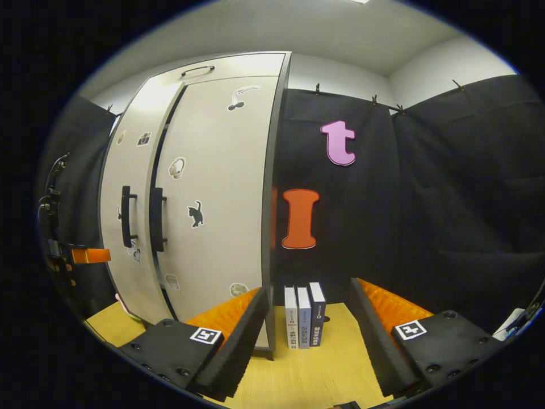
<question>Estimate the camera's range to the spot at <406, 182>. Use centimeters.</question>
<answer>Roughly 75.7 centimeters from the viewpoint.</answer>
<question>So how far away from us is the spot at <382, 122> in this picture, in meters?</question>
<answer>It's 0.816 meters away.</answer>
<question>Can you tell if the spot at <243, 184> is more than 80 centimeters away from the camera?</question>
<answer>Nope.</answer>
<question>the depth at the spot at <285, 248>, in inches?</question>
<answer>Estimated at 30.4 inches.</answer>
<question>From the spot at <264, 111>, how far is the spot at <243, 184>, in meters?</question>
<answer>It comes to 0.185 meters.</answer>
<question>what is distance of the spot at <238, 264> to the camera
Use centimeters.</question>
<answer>The spot at <238, 264> sits about 33.7 centimeters away.</answer>
